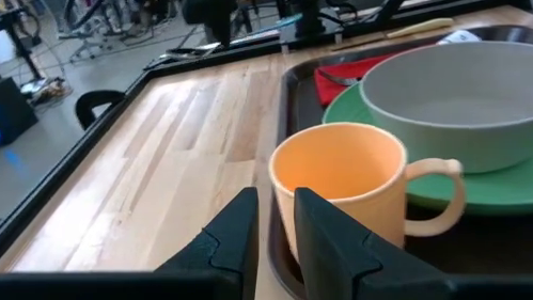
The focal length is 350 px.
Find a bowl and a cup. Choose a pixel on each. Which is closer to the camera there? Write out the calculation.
Bowl: at (475, 99), depth ≈ 35.7 cm
Cup: at (343, 159), depth ≈ 25.4 cm
Comparison: 25.4 < 35.7
Closer to the camera: cup
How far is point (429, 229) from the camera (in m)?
0.235
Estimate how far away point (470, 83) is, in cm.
35.9
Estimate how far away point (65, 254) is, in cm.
34.4
